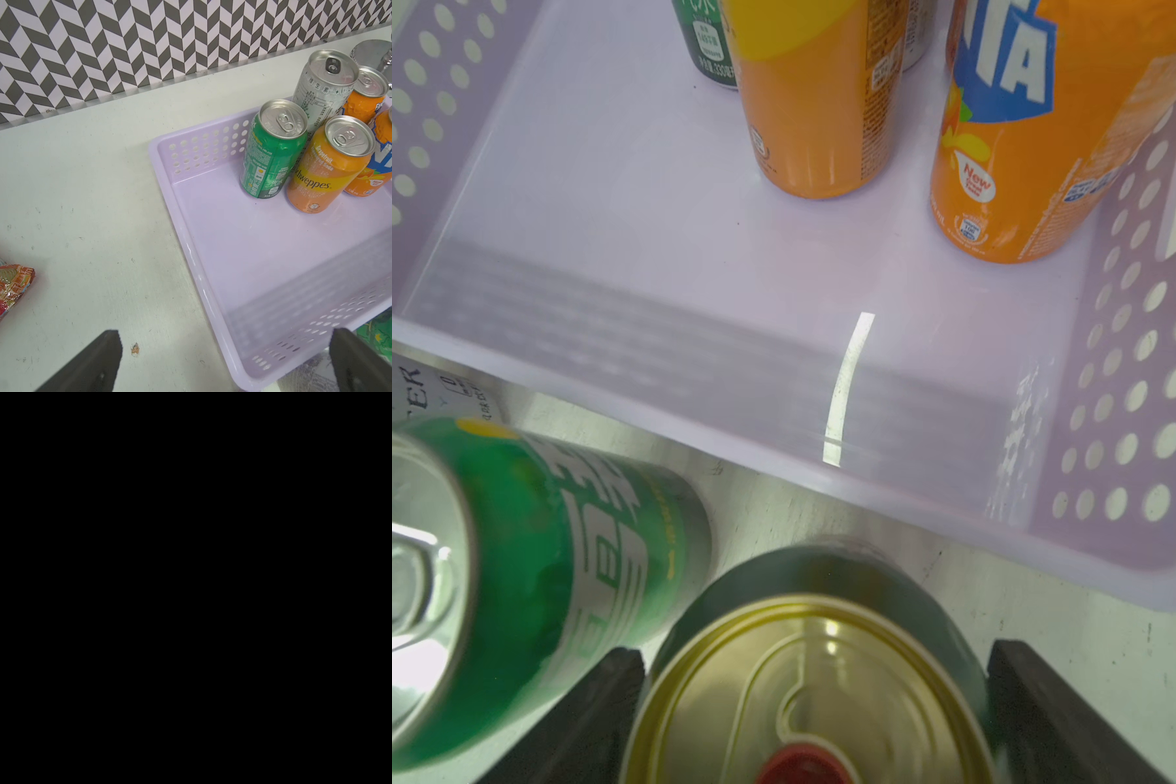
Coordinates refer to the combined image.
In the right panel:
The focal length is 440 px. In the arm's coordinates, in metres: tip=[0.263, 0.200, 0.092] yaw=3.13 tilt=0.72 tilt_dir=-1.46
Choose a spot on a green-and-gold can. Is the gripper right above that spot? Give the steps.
Green-and-gold can: pixel (806, 678)
Spot straight below the gripper: (793, 660)
Error right in the picture ≈ 0.006 m
Error up in the picture ≈ 0.006 m (measured in the arm's xy plane; from this camera angle, the point appears below the landing spot)
Picture right, in the arm's axes = (cos(yaw), sin(yaw)) = (cos(3.13), sin(3.13)) = (-1.000, 0.012)
Picture up, in the arm's axes = (-sin(yaw), cos(yaw)) = (-0.012, -1.000)
Move = error right * picture right + error up * picture up = 0.006 * (-1.000, 0.012) + 0.006 * (-0.012, -1.000) = (-0.006, -0.006) m
New position = tip + move = (0.263, 0.200) + (-0.006, -0.006) = (0.257, 0.194) m
Distance to move = sqrt((-0.006)^2 + (-0.006)^2) = 0.008 m
Lined up (within 0.02 m)? 0.008 < 0.02, so yes
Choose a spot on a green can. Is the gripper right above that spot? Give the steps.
Green can: pixel (414, 584)
Spot straight below the gripper: (793, 660)
Error right in the picture ≈ -0.060 m
Error up in the picture ≈ 0.017 m
Picture right, in the arm's axes = (cos(yaw), sin(yaw)) = (cos(3.13), sin(3.13)) = (-1.000, 0.012)
Picture up, in the arm's axes = (-sin(yaw), cos(yaw)) = (-0.012, -1.000)
Move = error right * picture right + error up * picture up = -0.060 * (-1.000, 0.012) + 0.017 * (-0.012, -1.000) = (0.060, -0.018) m
New position = tip + move = (0.263, 0.200) + (0.060, -0.018) = (0.323, 0.182) m
Distance to move = sqrt(0.060^2 + (-0.018)^2) = 0.063 m
Lined up (within 0.02 m)? 0.063 >= 0.02, so no
